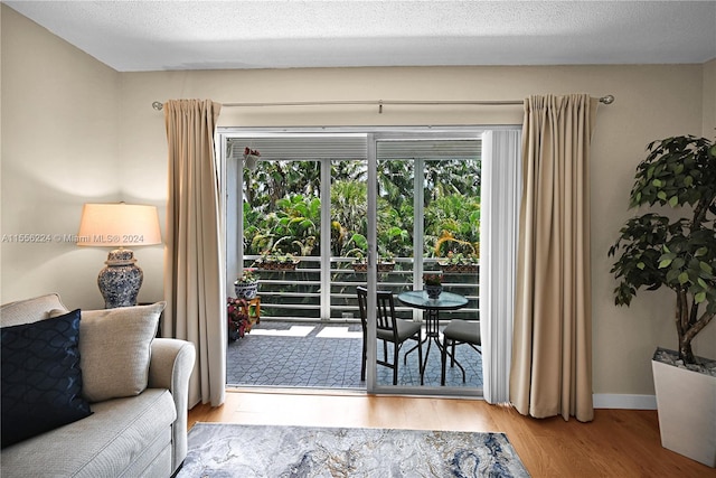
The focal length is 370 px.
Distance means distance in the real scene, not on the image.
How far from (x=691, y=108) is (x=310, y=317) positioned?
14.6 ft

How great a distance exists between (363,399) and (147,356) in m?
1.66

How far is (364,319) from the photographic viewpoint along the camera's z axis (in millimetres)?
3236

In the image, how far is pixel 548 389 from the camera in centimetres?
262

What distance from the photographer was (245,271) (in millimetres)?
5137

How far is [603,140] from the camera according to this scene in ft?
9.07

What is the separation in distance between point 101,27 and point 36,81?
0.52 metres

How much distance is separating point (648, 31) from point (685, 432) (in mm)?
2473

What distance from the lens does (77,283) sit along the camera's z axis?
266 centimetres

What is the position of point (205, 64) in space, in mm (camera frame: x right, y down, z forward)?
(-1185, -1355, 2869)

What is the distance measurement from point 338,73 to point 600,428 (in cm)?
318

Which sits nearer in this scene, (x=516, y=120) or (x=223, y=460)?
(x=223, y=460)

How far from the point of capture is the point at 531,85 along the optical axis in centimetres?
280

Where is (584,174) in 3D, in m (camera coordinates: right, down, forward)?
(1.60, -0.46, 2.61)

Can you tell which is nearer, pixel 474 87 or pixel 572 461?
pixel 572 461

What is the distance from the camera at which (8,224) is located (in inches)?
85.0

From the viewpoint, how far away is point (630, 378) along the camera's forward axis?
2.80 metres

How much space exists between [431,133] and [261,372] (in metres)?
2.60

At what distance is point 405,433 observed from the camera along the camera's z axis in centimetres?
242

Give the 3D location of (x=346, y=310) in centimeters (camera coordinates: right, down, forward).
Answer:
(-15, 91, 468)

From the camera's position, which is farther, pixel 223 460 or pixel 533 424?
pixel 533 424
